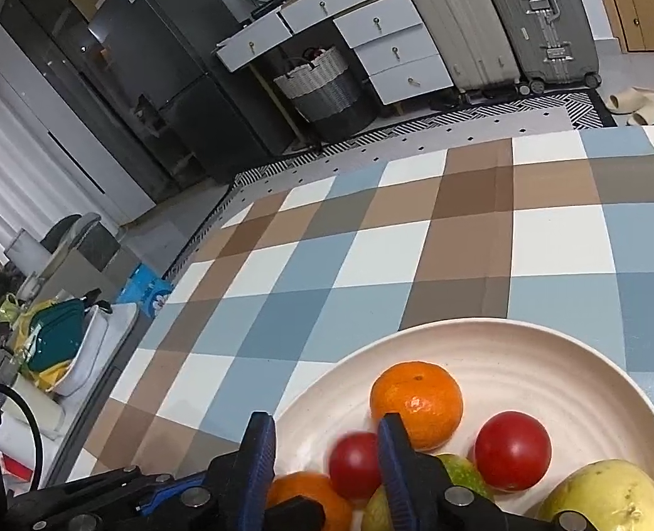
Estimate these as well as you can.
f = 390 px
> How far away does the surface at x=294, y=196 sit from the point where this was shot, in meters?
About 0.45 m
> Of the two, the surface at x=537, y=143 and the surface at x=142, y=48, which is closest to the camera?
The surface at x=537, y=143
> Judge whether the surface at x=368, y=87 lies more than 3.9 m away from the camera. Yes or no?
No
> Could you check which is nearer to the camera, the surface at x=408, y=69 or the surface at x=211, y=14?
The surface at x=408, y=69
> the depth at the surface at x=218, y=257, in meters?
About 0.44 m
